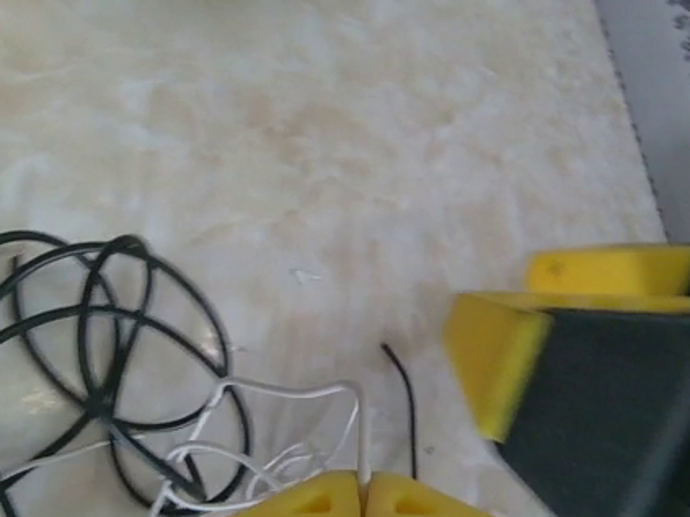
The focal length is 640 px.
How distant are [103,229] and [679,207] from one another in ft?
2.009

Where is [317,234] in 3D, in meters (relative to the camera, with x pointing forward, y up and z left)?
(0.305, 0.011, 0.013)

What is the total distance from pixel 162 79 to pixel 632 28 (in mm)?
573

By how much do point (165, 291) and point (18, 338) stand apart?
0.181 feet

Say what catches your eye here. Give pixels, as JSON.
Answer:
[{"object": "white cable", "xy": [274, 402]}, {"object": "black cable", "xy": [30, 326]}]

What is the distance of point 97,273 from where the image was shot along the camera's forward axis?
0.215 metres

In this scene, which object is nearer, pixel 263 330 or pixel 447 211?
pixel 263 330

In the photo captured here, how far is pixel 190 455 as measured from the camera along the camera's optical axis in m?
0.237

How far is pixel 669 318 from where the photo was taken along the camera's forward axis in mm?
124

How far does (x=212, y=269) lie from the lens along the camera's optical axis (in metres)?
0.262

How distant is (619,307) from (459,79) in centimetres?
30.9

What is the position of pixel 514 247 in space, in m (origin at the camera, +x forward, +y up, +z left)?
(0.416, 0.007, -0.110)

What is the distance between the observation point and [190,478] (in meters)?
0.235

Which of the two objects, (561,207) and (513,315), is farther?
(561,207)

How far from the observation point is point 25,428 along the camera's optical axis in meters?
0.202

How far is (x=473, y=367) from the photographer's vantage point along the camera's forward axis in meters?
0.155

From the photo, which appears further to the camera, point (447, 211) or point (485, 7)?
point (485, 7)

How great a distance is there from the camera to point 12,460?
0.650 feet
